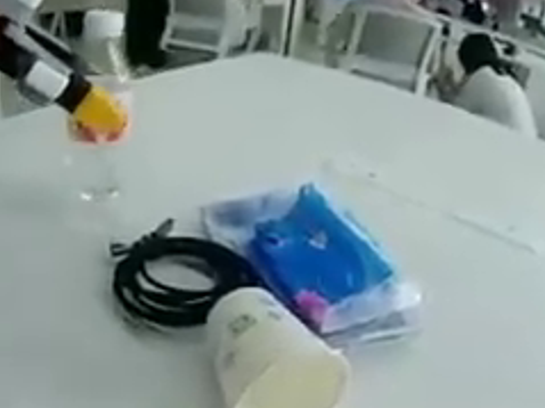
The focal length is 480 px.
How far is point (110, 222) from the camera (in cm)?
46.0
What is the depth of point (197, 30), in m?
2.939
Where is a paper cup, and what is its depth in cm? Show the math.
Position in the image: (281, 377)
Opposite edges: (217, 377), (329, 348)
Apparent span = sqrt((329 - 217)^2 + (377 - 348)^2) = 116 px
True span: about 6.5 cm
Distance from the camera = focal length * true span / apparent span = 480 * 6.5 / 116 = 26.9 cm
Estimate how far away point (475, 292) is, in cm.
42.0
